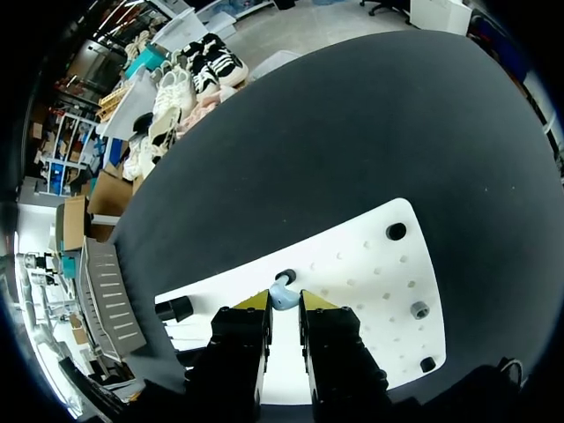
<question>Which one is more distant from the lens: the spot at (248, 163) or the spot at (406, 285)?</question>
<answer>spot at (248, 163)</answer>
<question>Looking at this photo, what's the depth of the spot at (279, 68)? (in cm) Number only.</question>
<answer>15.7</answer>
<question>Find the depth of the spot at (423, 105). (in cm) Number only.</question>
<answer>10.7</answer>
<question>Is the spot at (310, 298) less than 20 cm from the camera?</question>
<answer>yes</answer>
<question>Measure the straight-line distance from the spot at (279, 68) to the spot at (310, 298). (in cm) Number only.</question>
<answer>22.4</answer>
